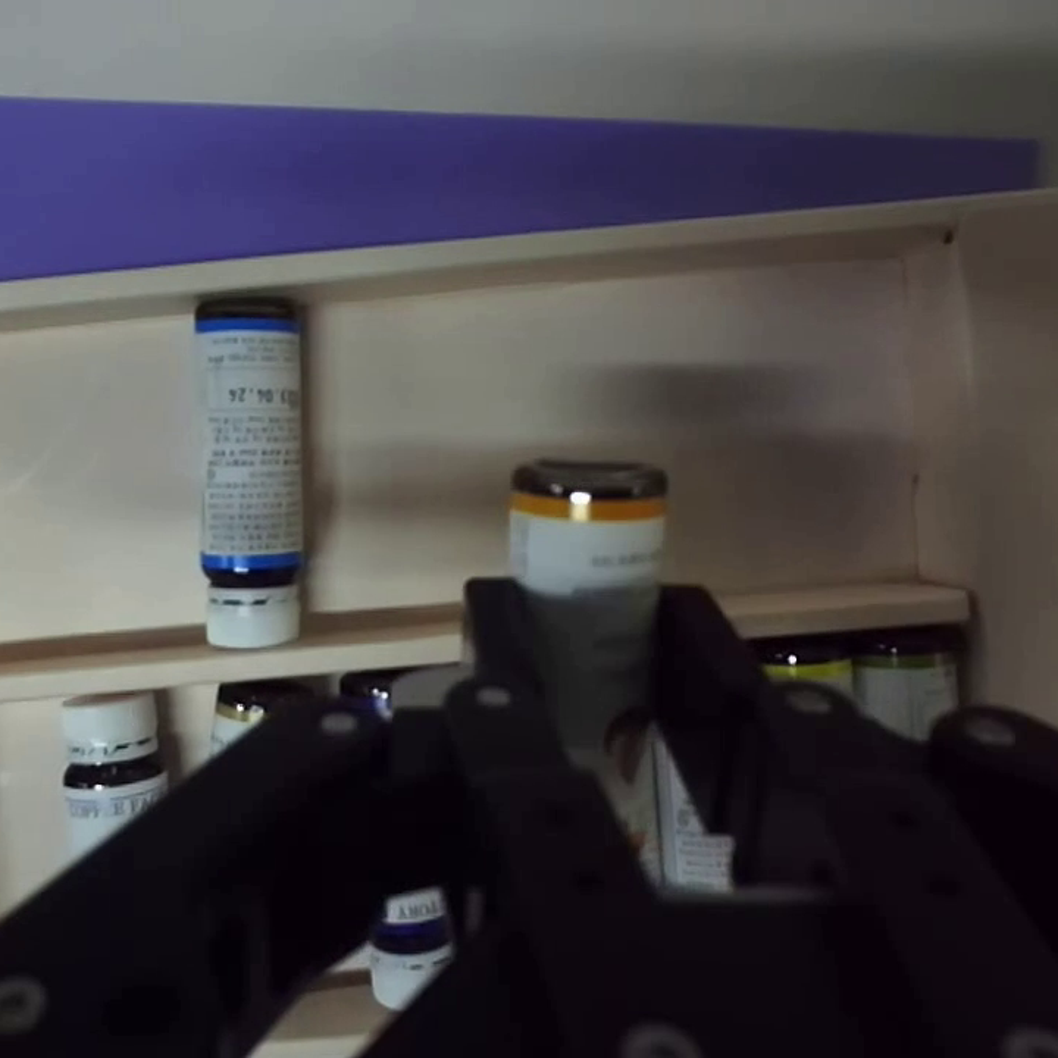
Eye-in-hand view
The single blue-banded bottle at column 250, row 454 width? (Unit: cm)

2.2 centimetres

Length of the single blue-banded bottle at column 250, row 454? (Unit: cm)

7.8 centimetres

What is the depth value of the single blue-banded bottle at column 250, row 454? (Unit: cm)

23.9 centimetres

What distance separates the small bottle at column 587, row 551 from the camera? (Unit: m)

0.161 metres

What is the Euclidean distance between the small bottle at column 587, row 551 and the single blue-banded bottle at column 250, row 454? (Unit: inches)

4.0 inches

